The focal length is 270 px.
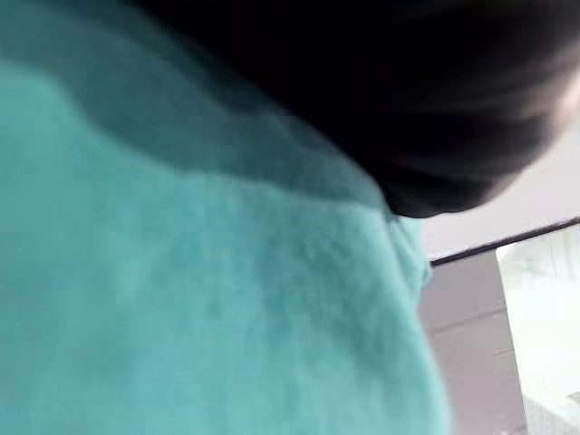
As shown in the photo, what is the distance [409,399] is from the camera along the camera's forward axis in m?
0.06

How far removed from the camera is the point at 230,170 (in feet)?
0.21

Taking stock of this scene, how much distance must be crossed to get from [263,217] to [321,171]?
0.77 inches

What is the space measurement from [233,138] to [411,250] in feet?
0.19

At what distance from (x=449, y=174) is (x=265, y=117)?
0.05m

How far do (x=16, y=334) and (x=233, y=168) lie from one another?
0.153ft

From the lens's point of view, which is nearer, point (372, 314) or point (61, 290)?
point (61, 290)

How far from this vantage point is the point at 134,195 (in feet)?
0.18

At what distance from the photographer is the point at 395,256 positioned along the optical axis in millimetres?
76

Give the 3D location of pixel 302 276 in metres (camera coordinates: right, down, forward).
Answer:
(0.001, 0.012, 0.065)

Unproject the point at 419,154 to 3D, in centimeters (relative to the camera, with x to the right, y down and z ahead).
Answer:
(2.9, -1.7, 6.5)

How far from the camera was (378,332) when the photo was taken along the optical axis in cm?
6.5

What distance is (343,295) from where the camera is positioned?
6.7 cm

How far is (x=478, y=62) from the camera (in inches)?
1.82

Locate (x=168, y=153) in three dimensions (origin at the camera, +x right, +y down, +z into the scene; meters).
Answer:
(-0.028, -0.015, 0.058)

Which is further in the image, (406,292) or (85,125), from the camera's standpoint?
(406,292)

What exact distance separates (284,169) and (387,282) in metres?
0.04

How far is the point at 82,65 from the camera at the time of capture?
0.05 metres

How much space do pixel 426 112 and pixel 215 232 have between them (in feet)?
0.17

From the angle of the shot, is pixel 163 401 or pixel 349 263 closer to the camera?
pixel 163 401

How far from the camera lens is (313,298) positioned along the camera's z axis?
0.07 metres
